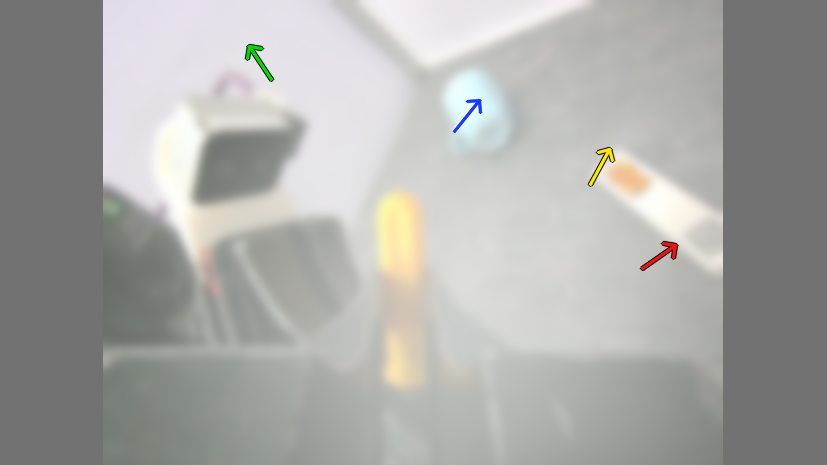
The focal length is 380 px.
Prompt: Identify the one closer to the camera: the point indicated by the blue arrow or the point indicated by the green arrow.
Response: The point indicated by the blue arrow.

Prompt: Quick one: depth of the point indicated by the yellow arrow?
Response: 405 mm.

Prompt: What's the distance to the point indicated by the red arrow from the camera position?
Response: 316 mm.

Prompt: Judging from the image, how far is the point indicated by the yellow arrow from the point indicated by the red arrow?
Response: 135 mm.

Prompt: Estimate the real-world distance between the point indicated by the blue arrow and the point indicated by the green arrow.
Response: 459 mm.

